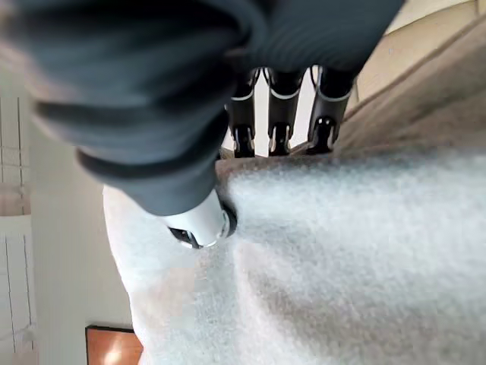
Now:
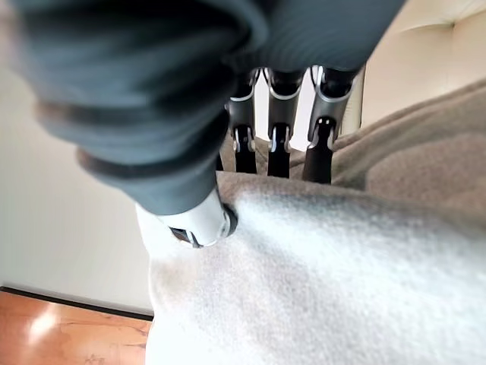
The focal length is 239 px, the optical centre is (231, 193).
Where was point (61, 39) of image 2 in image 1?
on the gripper
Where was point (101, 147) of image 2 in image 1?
on the gripper
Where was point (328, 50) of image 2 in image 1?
on the gripper
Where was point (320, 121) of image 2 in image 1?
on the gripper
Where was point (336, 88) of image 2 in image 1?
on the gripper
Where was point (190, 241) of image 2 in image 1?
on the gripper
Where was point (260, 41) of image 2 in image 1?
on the gripper
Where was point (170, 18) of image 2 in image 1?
on the gripper
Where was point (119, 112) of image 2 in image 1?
on the gripper
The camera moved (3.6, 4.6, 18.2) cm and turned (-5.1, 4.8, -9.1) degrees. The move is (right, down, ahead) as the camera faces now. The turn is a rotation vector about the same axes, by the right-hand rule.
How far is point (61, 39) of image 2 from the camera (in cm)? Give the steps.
In image 1: it moves with the camera, so can't triangulate
Estimated depth ~ 3.9 cm
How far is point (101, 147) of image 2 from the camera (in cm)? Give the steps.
In image 1: it moves with the camera, so can't triangulate
Estimated depth ~ 5.3 cm
